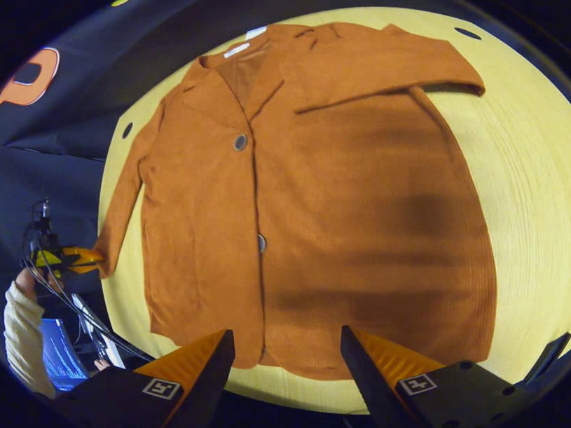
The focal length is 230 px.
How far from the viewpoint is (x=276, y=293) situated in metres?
0.21

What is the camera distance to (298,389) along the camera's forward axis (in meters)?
0.19

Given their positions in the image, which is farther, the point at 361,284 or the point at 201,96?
the point at 201,96

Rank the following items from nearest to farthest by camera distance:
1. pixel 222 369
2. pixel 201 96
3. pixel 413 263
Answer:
pixel 222 369 → pixel 413 263 → pixel 201 96

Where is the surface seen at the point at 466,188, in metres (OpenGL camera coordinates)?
(0.161, 0.031, -0.152)

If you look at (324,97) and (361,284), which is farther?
(324,97)

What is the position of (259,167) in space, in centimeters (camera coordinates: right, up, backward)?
(-2.9, 5.9, -24.6)

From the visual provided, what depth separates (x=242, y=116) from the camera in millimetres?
273

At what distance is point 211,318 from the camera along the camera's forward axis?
0.24 meters

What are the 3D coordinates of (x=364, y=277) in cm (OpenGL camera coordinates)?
(6.9, -6.2, -18.0)

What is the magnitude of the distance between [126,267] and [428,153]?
21.83 inches

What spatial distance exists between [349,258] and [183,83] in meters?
0.48

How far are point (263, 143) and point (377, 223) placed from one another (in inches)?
6.31

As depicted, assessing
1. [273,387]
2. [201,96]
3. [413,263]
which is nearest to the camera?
[413,263]

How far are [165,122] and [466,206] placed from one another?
1.649ft

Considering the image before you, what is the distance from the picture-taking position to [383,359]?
0.08 m

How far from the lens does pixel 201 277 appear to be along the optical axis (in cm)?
26.3

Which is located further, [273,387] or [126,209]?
[126,209]

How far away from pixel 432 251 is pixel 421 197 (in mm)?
53

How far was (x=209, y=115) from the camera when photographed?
1.019 feet

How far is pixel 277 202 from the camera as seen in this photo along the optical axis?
0.23 meters

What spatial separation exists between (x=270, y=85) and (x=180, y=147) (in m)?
0.18

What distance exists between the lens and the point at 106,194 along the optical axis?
19.74 inches
